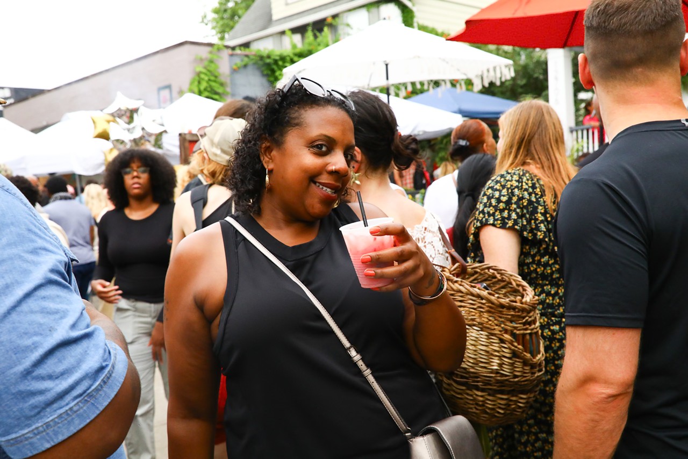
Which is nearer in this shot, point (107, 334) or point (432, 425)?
point (107, 334)

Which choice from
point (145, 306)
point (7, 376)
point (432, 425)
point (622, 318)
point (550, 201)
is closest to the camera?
point (7, 376)

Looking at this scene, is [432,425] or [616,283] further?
[432,425]

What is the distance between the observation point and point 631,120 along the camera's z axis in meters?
1.79

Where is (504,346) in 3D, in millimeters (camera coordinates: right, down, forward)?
(637, 462, 2389)

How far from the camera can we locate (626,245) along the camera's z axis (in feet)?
5.33

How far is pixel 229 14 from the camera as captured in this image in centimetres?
4303

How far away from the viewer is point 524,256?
10.3 ft

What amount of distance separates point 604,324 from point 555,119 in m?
2.09

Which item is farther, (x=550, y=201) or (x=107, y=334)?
(x=550, y=201)

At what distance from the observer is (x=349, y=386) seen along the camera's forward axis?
190cm

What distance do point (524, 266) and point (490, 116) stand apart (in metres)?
10.7

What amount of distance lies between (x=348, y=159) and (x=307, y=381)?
771 millimetres

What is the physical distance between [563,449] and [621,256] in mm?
574

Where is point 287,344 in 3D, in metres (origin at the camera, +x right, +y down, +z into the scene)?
(-0.17, 0.36, 1.88)

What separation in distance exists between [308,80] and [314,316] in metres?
0.82

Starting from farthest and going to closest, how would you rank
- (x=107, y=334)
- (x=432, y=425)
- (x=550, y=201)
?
(x=550, y=201) → (x=432, y=425) → (x=107, y=334)

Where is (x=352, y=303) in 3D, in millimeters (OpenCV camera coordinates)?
(28, 238, 1935)

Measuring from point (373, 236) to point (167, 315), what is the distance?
0.80 metres

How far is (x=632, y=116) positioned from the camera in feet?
5.89

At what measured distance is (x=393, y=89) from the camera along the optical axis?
51.1 feet

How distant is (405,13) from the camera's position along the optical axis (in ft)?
65.6

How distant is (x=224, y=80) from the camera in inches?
674
